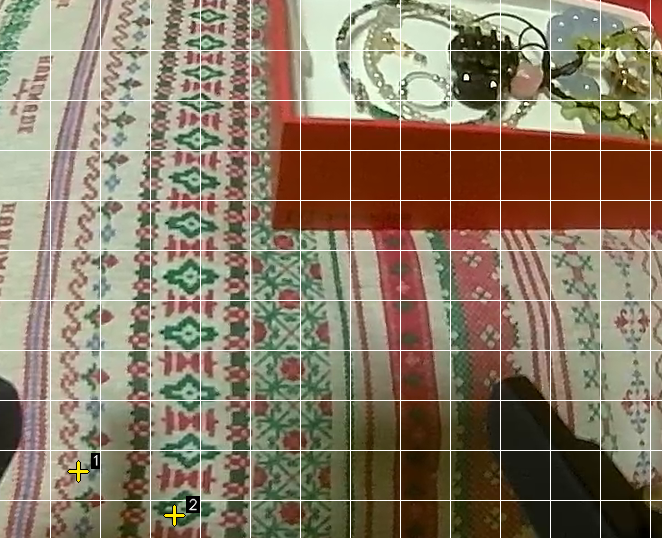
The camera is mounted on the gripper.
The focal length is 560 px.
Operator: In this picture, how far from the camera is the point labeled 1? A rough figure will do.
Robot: ~0.14 metres
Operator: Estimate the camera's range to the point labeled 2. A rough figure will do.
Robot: ~0.14 metres
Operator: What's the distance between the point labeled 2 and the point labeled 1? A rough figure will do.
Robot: ~0.03 metres
